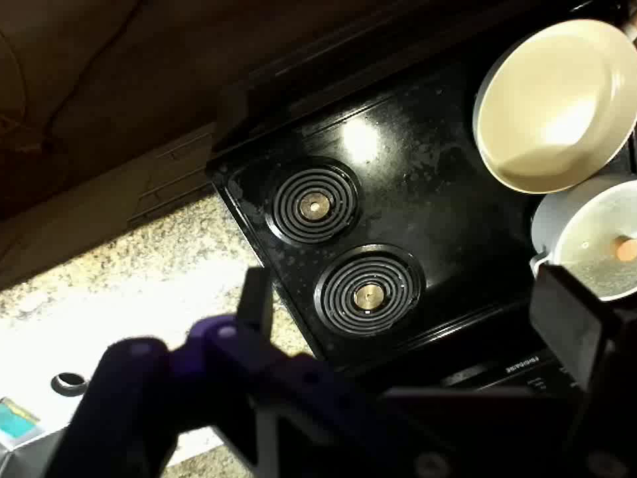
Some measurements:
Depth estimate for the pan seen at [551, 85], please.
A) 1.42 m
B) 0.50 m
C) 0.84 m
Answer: C
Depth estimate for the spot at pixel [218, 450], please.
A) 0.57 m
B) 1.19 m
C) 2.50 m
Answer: B
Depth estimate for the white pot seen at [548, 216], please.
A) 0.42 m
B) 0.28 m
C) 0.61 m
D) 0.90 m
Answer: D
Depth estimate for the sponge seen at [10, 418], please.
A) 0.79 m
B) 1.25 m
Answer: B
